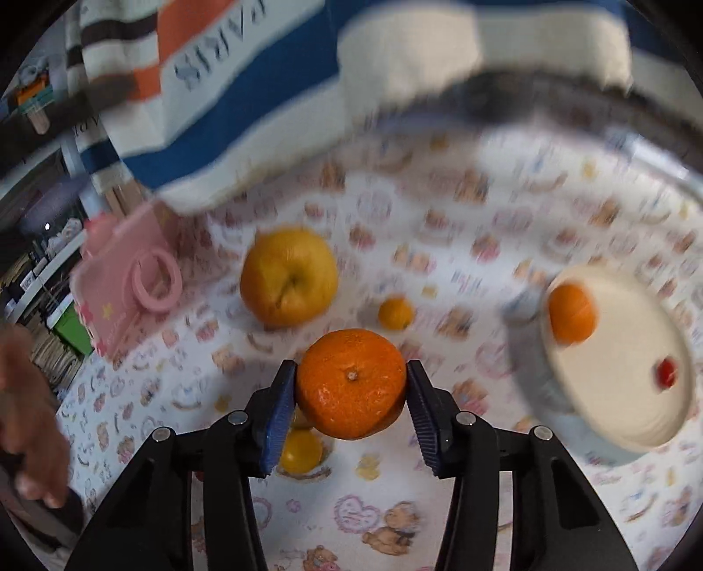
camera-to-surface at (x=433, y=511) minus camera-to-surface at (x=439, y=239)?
roughly -5.4 inches

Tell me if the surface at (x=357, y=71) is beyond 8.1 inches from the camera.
no

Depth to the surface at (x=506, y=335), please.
roughly 7.7 inches

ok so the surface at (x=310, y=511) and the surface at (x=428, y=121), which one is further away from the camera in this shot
the surface at (x=428, y=121)

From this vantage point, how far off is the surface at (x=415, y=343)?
roughly 8.4 inches

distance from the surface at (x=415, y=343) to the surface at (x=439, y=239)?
roughly 4.3 inches

